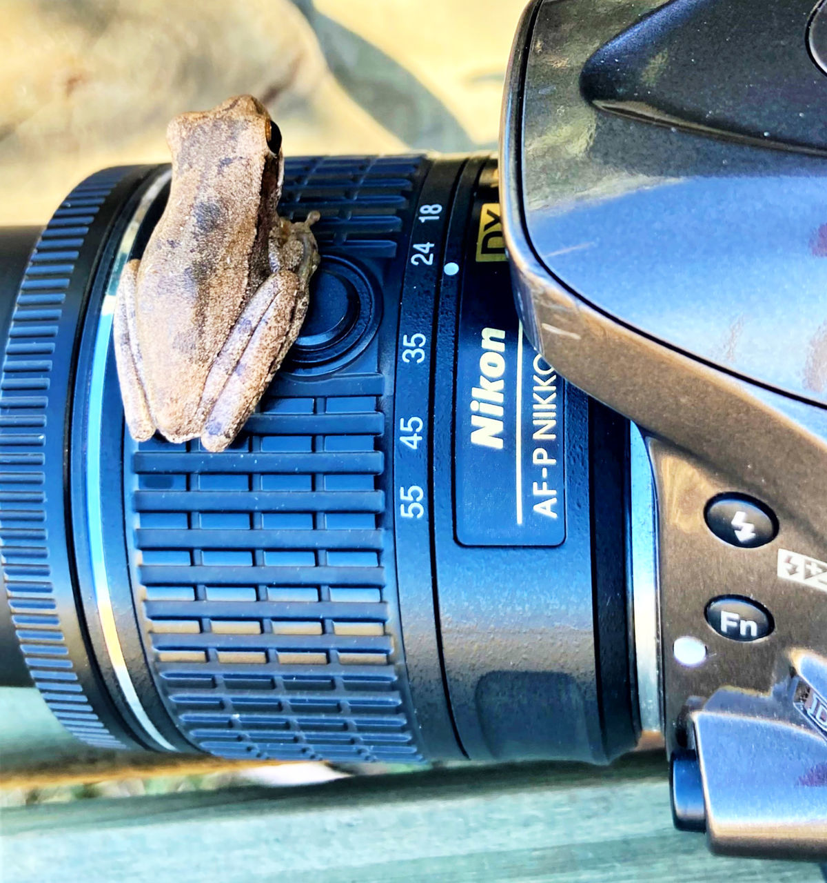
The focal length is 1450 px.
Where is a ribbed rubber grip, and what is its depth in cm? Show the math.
Position in the image: (287, 532)
Edges: (252, 753), (349, 161)
Size in pixels = √((349 - 252)² + (753 - 161)²) = 600 px
Physical size ≈ 6.4 cm
Distance = focal length · physical size / size in pixels = 1450 · 6.4 / 600 = 15.5 cm
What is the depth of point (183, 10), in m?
0.229
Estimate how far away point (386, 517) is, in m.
0.151
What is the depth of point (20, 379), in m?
0.161
